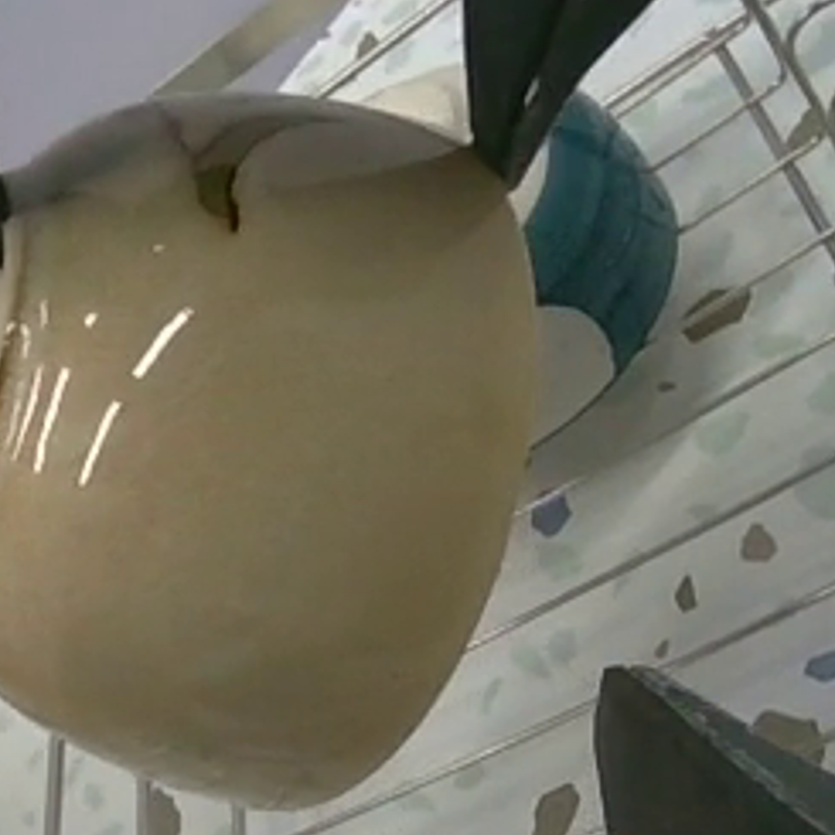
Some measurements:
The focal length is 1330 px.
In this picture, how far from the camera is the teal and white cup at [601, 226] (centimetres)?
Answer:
32.5 cm
